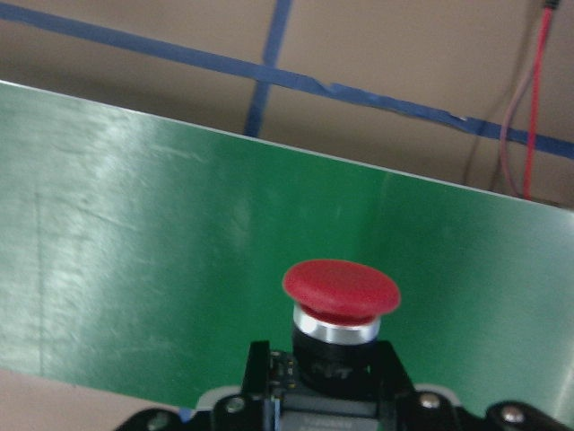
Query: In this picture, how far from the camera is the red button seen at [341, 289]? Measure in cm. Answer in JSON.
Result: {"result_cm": 14.5}
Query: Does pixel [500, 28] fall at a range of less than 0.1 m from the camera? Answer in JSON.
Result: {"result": false}
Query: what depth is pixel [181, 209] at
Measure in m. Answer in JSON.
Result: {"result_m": 0.211}
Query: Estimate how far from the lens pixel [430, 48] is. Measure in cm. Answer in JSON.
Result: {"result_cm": 26.2}
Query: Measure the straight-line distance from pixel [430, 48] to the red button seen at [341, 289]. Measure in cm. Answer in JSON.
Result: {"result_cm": 18.9}
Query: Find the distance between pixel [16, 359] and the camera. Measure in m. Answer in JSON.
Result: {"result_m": 0.221}
